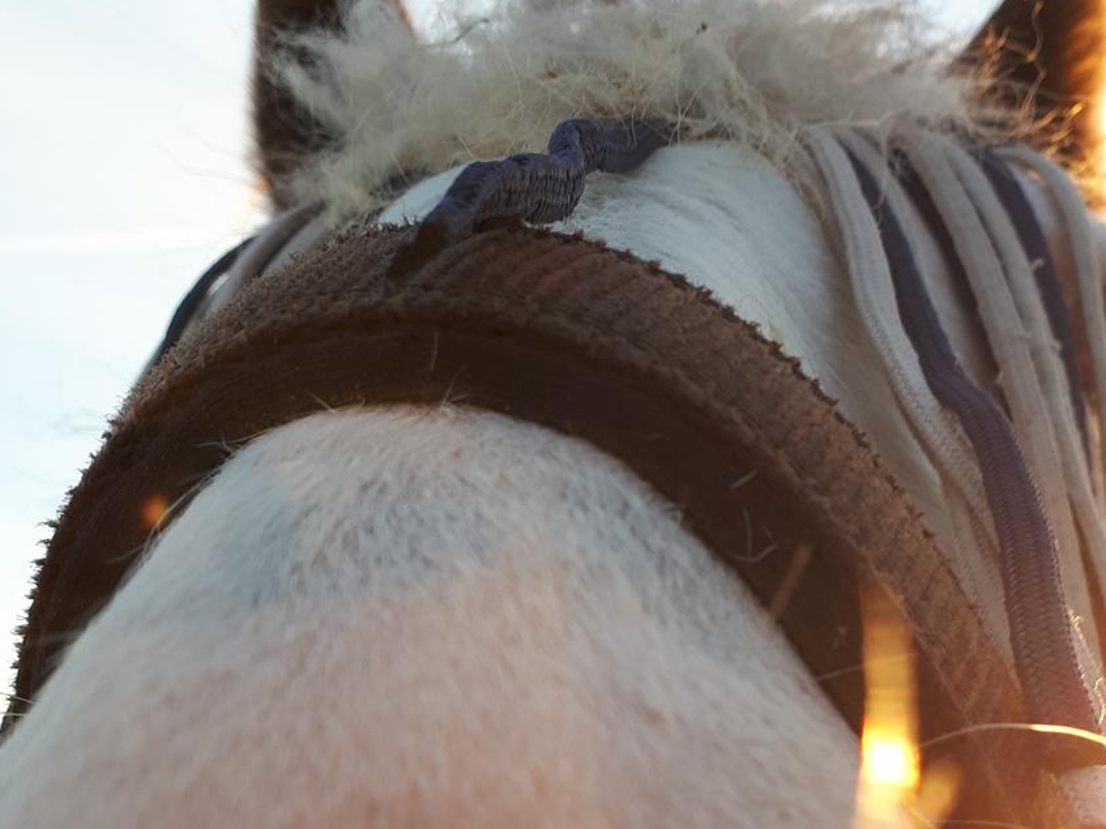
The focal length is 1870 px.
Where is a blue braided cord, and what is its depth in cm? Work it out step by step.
Location: (1006, 503)
Edge pixels: (846, 148), (1090, 765)
Size in the image = √((1090 - 846)² + (765 - 148)²) = 663 px
True size ≈ 17.0 cm
Depth = focal length × true size / size in the image = 1870 × 17.0 / 663 = 47.9 cm
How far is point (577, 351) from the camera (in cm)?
38.9
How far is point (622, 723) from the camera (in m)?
0.326
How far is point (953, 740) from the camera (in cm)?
39.5
